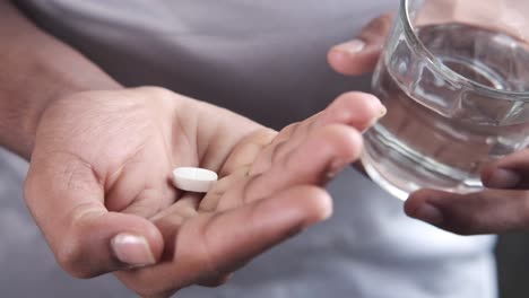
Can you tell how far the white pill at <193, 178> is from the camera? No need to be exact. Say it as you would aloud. Thirty-seven centimetres
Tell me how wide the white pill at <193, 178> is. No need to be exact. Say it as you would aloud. One centimetre
